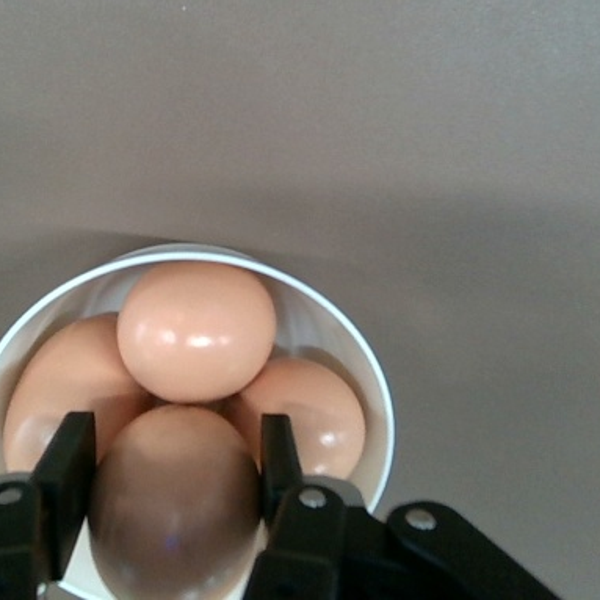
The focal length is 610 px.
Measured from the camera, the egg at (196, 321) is 15.7 centimeters away.
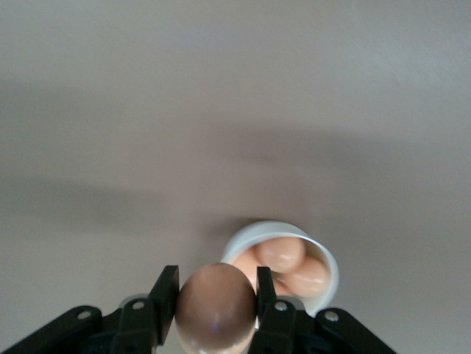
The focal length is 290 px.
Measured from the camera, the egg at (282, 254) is 26.6 centimeters away.
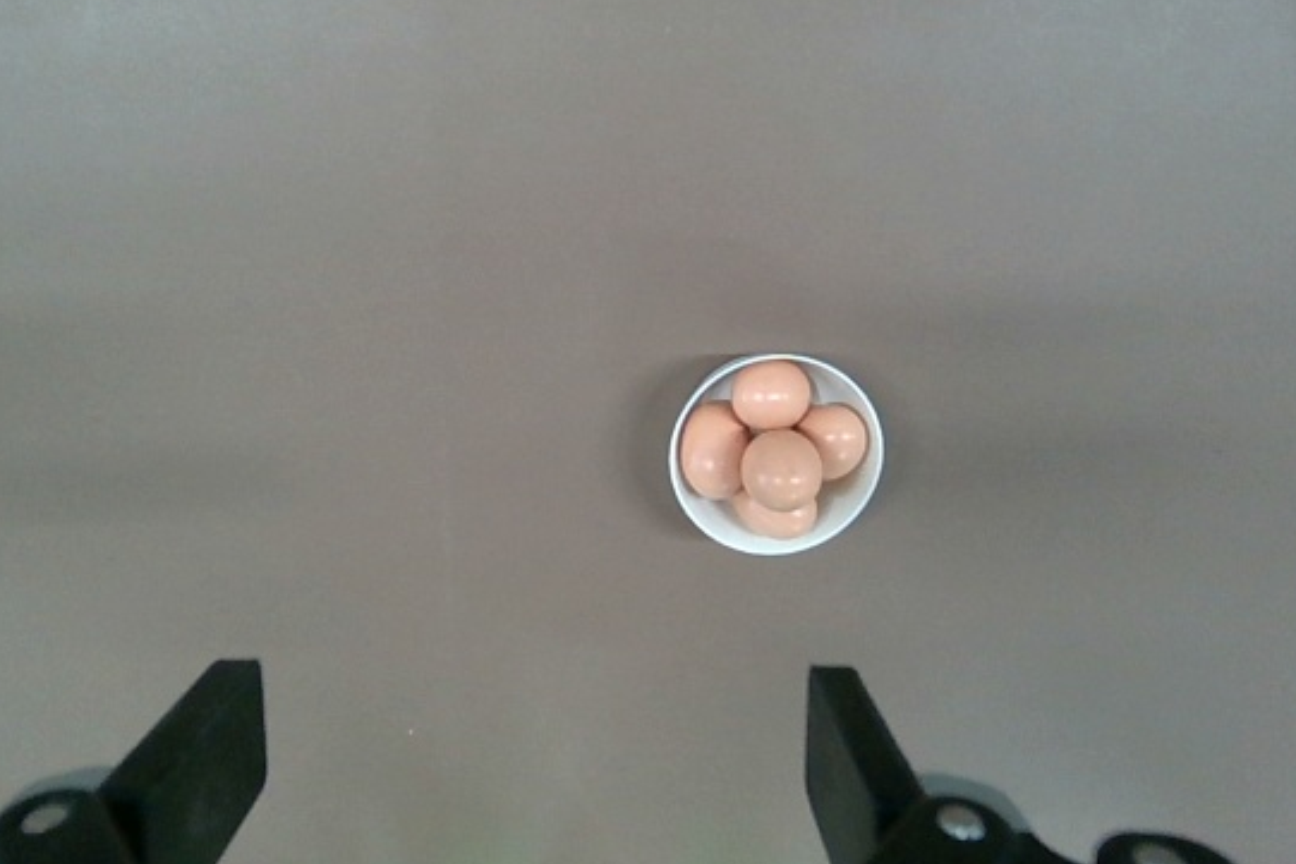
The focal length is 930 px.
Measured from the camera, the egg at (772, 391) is 50.0 centimeters away.
